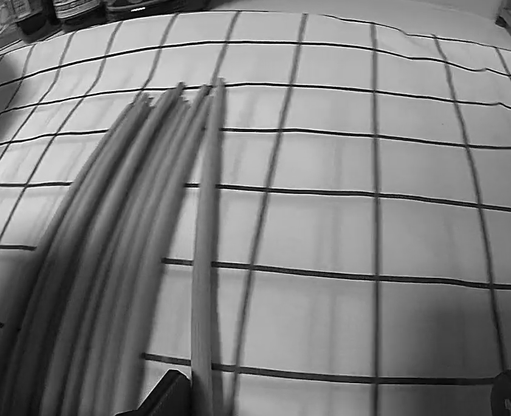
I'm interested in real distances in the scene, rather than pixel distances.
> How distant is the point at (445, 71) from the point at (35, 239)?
About 24.7 cm, straight-line.
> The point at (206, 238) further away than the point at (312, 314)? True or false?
True.
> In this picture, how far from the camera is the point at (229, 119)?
It's about 19.5 cm away.
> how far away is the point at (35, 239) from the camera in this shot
Estimated at 16.2 cm.
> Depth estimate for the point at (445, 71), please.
20.2 cm or so.
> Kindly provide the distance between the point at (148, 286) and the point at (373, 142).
The distance is about 12.0 cm.
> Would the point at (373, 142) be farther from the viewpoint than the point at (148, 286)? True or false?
True.
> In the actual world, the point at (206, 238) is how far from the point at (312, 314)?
That's roughly 5.2 cm.
